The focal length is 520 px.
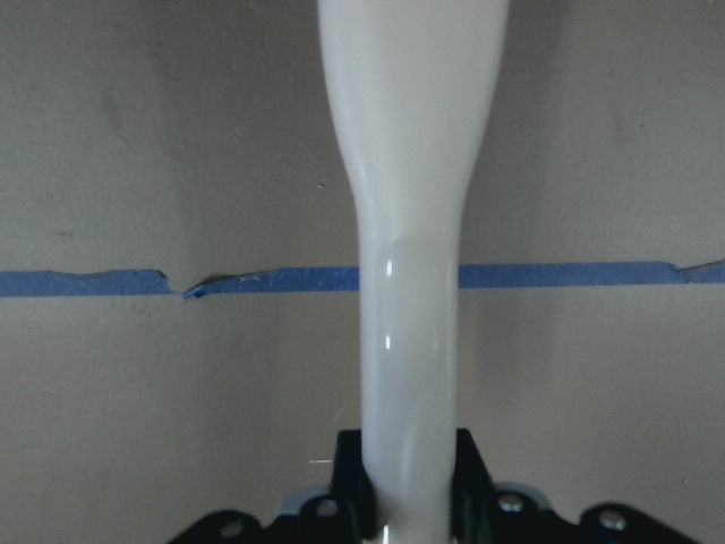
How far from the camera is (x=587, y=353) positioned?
0.714 feet

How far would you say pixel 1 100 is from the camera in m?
0.156

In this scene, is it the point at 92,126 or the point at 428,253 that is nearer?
the point at 428,253

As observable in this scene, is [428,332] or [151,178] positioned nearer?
[428,332]

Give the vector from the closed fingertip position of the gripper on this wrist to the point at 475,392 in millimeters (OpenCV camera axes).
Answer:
(34, -8, 61)

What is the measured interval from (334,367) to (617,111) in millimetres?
138

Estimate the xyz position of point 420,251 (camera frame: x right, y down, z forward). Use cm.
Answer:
(1.2, -0.4, 12.7)

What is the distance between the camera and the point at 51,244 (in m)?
0.176

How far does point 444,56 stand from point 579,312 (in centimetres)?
12.9

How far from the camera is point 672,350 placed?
0.726 ft

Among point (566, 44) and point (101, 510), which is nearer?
point (566, 44)

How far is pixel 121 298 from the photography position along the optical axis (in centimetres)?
18.8

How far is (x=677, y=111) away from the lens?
0.176 metres

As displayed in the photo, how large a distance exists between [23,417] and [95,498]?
0.050m

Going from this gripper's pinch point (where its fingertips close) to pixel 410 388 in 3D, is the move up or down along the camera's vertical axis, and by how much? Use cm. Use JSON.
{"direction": "up", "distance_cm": 3.0}

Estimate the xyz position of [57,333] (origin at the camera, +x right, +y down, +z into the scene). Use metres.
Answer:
(-0.114, 0.024, 0.191)

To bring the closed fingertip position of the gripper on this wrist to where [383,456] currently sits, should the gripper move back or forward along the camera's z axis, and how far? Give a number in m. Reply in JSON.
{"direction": "back", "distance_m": 0.028}

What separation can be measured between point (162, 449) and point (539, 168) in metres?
0.187

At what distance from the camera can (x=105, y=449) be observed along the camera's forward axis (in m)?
0.217

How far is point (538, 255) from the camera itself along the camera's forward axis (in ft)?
0.641

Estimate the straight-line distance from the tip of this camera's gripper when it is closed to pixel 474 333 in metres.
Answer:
0.067

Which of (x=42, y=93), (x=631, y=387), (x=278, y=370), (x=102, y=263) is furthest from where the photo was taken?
(x=631, y=387)

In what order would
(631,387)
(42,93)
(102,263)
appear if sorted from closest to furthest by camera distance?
1. (42,93)
2. (102,263)
3. (631,387)

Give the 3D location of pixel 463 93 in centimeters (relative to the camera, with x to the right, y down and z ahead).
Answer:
(2.2, -4.1, 12.4)

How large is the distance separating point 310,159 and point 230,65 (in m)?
0.037

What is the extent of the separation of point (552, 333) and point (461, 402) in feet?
0.157

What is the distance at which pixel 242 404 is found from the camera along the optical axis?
0.700 ft
